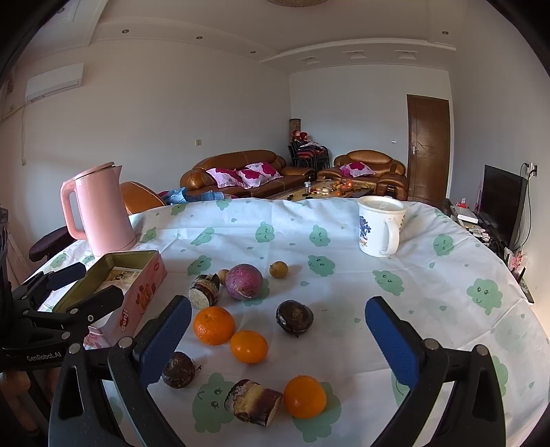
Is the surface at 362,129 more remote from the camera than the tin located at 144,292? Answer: Yes
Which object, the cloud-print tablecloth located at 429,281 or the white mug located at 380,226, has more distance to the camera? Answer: The white mug
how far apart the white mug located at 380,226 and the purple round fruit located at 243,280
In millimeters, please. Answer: About 243 mm
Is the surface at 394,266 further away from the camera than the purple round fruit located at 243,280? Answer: Yes
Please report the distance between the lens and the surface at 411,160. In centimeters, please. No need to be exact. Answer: About 327 cm
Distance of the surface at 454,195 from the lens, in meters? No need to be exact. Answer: About 2.78 m
